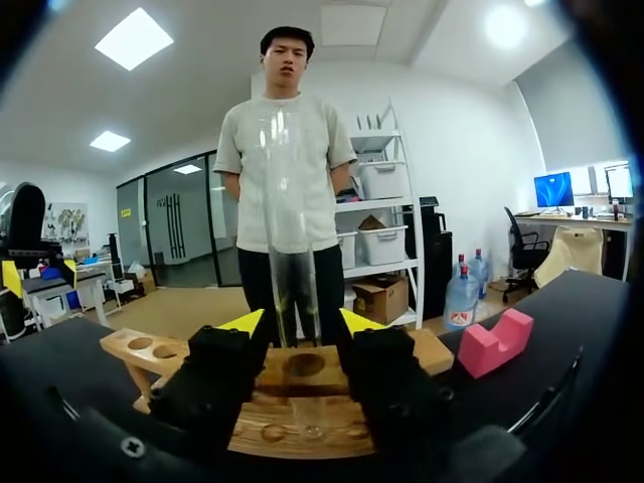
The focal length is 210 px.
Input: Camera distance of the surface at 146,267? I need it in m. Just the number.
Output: 3.36
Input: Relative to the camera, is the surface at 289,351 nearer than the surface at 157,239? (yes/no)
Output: Yes
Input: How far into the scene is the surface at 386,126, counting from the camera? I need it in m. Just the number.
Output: 1.67
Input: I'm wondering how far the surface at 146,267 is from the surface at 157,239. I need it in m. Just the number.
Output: 0.69
